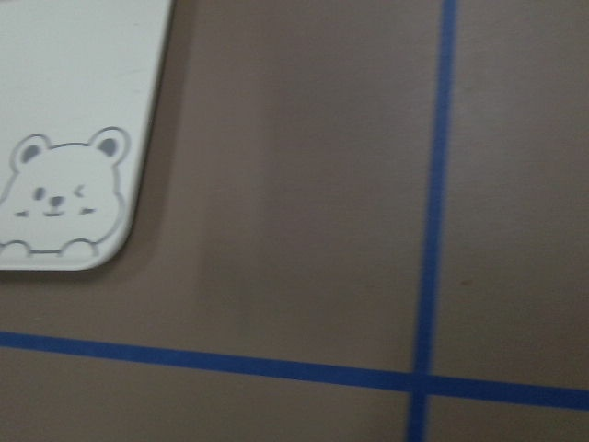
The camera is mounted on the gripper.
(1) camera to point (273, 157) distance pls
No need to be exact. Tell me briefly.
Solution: The depth is 297 mm.
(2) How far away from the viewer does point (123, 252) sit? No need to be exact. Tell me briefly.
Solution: 294 mm.
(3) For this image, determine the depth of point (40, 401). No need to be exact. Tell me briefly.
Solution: I'd estimate 280 mm.
